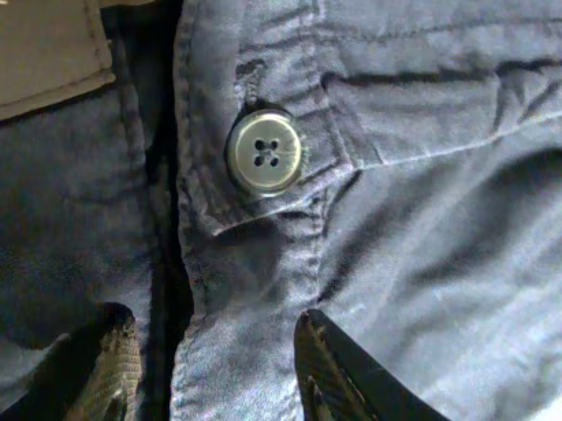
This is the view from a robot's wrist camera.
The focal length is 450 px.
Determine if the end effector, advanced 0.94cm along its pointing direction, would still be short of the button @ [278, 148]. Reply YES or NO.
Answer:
YES
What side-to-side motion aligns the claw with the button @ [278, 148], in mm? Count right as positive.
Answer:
+15
